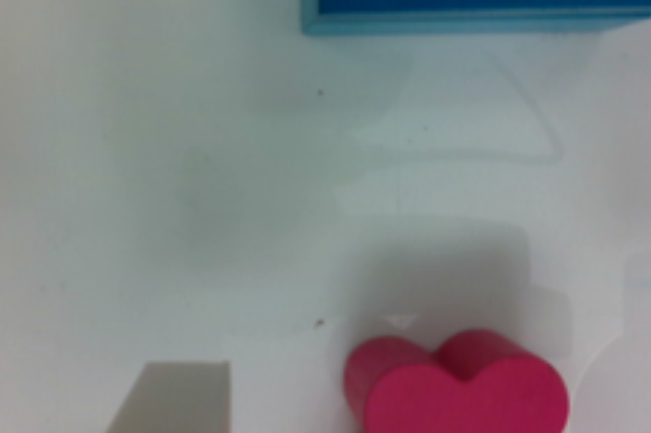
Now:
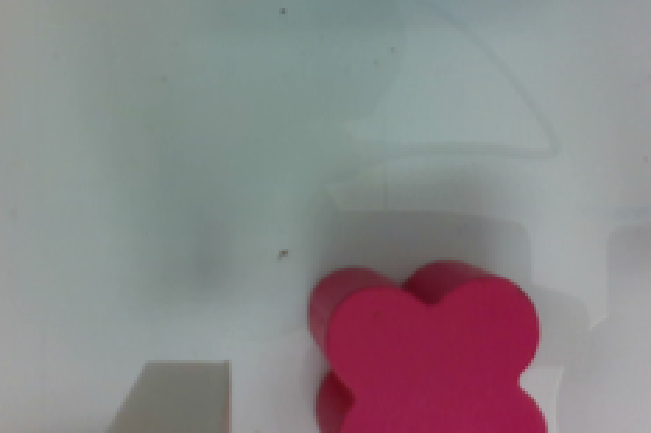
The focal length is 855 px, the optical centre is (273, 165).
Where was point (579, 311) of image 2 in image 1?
[604, 377]
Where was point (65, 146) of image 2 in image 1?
[114, 221]
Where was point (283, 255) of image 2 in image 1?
[319, 324]
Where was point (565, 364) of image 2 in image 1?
[590, 428]
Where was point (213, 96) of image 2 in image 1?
[254, 172]
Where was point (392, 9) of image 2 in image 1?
[425, 89]
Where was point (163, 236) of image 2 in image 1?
[206, 305]
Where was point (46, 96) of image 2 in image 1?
[96, 173]
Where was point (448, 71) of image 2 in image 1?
[478, 147]
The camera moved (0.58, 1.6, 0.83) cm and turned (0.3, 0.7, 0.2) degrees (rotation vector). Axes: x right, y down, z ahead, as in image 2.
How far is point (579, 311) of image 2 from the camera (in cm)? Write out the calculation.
Same point in image 1: (604, 377)
Lens distortion: small
Without the rotation = (604, 377) rotated by (-0.3, -0.7, -0.2) degrees = (593, 380)
Parallax in y = 380 - 311 = 69 px
Pixels from centre = 380 - 165 = 215 px
Depth = (focal length × move down - pixels from centre × move ahead) / parallax = (855 × 1.6 - 215 × 0.83) / 69 = (1368 - 178.45) / 69 = 1189.55 / 69 = 17.2 cm
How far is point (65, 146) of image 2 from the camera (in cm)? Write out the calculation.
Same point in image 1: (114, 221)
Lens distortion: small
Without the rotation = (114, 221) rotated by (-0.3, -0.7, -0.2) degrees = (103, 226)
Parallax in y = 226 - 146 = 80 px
Pixels from centre = 226 - 165 = 61 px
Depth = (focal length × move down - pixels from centre × move ahead) / parallax = (855 × 1.6 - 61 × 0.83) / 80 = (1368 - 50.63) / 80 = 1317.37 / 80 = 16.5 cm
